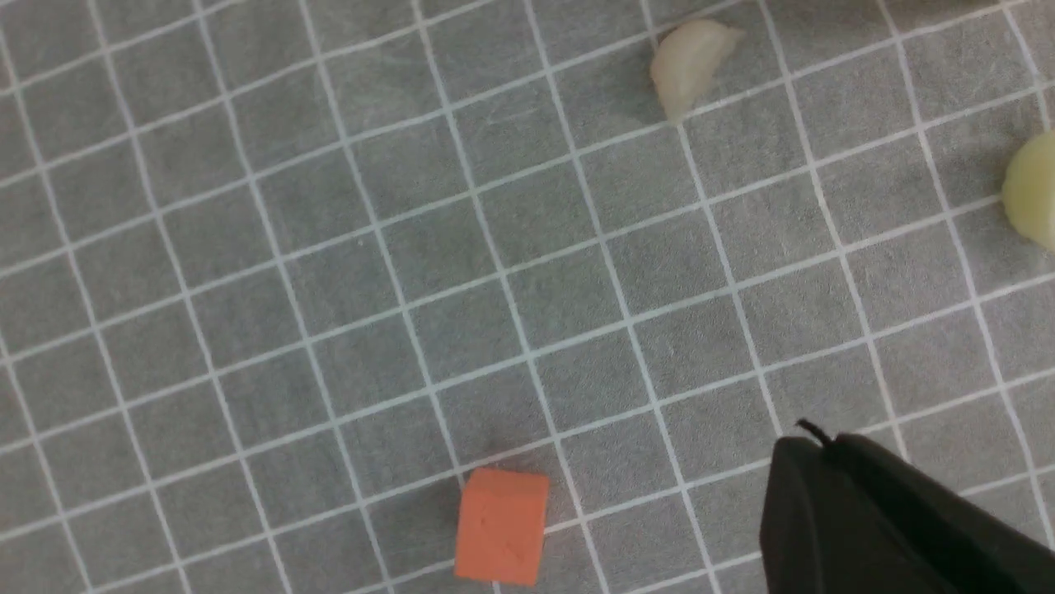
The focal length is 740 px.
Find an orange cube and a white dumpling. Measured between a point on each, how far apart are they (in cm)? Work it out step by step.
Orange cube: pixel (502, 539), depth ≈ 30.9 cm
White dumpling: pixel (691, 61), depth ≈ 33.2 cm
Gap across the image ≈ 22.2 cm
Depth gap = 33.2 - 30.9 = 2.3 cm
Straight-line distance = sqrt(gap across the image^2 + depth gap^2) = sqrt(22.2^2 + 2.3^2) = 22.3 cm
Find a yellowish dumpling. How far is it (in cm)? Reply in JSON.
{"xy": [1030, 202], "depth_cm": 30.9}
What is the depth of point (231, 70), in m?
0.352
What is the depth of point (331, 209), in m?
0.348
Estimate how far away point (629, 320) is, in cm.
33.7
